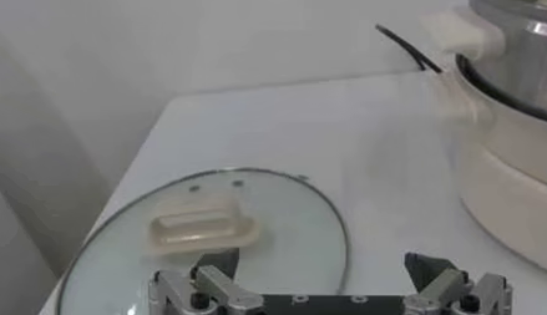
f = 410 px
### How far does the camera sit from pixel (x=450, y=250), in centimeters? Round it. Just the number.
38

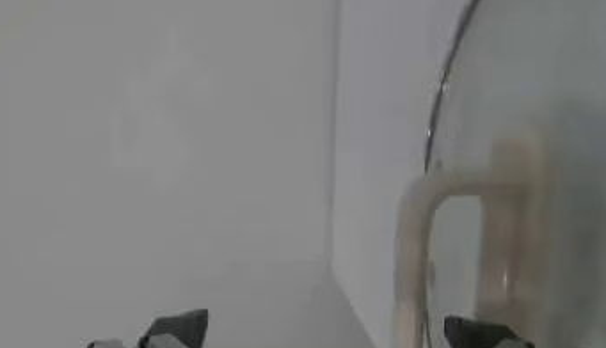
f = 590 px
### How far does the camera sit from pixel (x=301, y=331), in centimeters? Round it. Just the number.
66

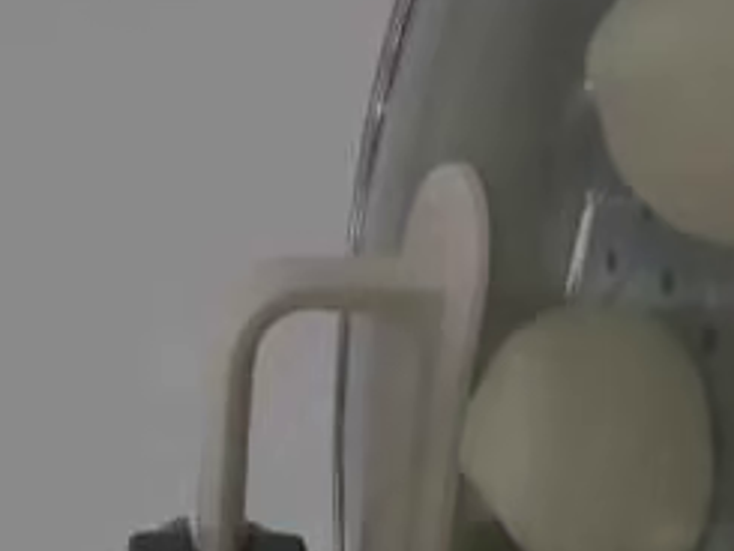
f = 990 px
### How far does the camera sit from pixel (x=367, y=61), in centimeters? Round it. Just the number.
51

